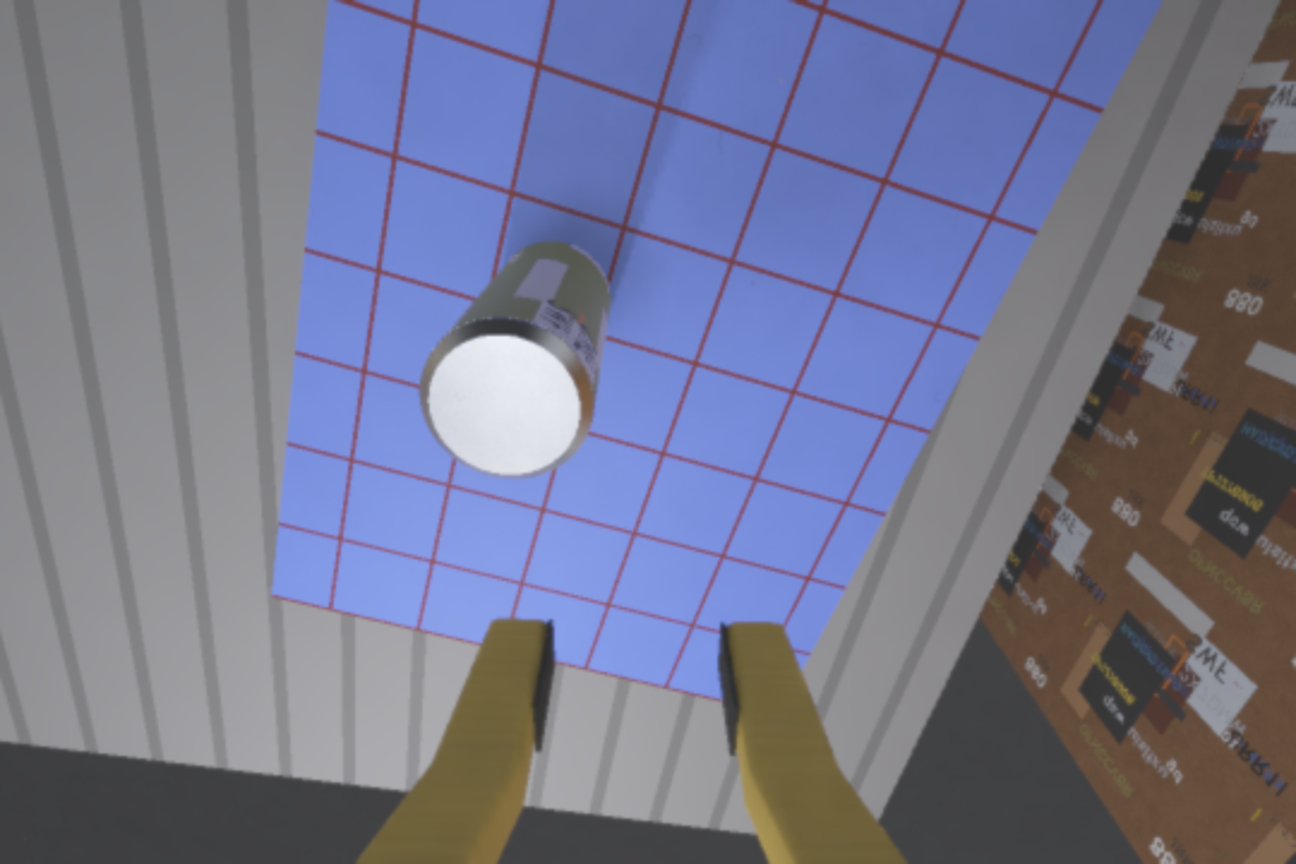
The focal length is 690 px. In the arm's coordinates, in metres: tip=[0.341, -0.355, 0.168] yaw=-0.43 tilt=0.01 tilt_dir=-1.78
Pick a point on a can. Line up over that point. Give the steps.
Can: pixel (522, 366)
Going straight down, the gripper lands at: (639, 292)
Offset right in the picture ≈ -0.034 m
Offset up in the picture ≈ 0.011 m, after correcting for the viewing angle (in raw pixels, the point is below the landing spot)
Picture right, in the arm's axes = (cos(yaw), sin(yaw)) = (cos(-0.43), sin(-0.43)) = (0.909, -0.417)
Picture up, in the arm's axes = (-sin(yaw), cos(yaw)) = (0.417, 0.909)
Move = offset right · picture right + offset up · picture up = -0.034 · (0.909, -0.417) + 0.011 · (0.417, 0.909) = (-0.026, 0.024) m
Target = tip + move = (0.341, -0.355) + (-0.026, 0.024) = (0.315, -0.331) m
Length of the move = √((-0.026)² + 0.024²) = 0.035 m
Already lined up (within 0.02 m)? 0.035 ≥ 0.02, so no
